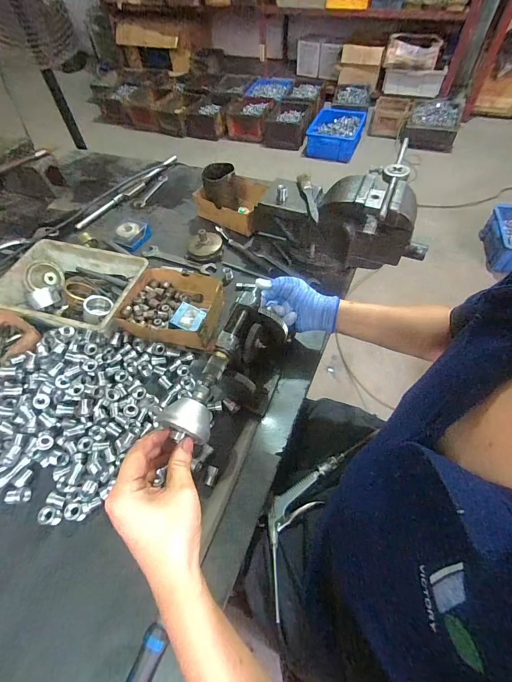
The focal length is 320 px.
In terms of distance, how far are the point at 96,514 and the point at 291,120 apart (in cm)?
258.4

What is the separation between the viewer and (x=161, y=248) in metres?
0.728

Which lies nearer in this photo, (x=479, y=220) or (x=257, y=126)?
(x=479, y=220)

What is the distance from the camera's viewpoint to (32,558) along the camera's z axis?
1.302ft

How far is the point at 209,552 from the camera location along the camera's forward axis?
0.389 meters

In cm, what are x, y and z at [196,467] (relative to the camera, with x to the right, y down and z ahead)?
(-8.0, 17.0, 43.1)

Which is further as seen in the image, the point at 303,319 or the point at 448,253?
the point at 448,253

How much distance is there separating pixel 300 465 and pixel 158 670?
319 millimetres

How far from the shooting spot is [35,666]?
0.338m

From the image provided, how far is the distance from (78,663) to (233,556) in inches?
7.31

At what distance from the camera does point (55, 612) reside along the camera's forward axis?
0.366m

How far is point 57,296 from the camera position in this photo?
588 mm

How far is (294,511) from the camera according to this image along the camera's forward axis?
0.522 metres

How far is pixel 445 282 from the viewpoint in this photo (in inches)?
57.25

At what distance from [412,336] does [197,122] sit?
104.85 inches

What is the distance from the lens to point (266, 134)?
7.331 feet

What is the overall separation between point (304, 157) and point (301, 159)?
1.05 inches

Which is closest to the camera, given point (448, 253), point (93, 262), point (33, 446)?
point (33, 446)

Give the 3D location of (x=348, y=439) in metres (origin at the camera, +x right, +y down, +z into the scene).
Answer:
(0.165, 0.177, 0.574)

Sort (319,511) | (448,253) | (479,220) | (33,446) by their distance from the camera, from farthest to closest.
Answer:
(479,220) → (448,253) → (319,511) → (33,446)

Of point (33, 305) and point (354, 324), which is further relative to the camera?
point (33, 305)

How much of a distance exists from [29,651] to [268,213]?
2.321ft

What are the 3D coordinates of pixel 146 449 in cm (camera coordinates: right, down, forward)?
(-9.5, 9.4, 28.0)
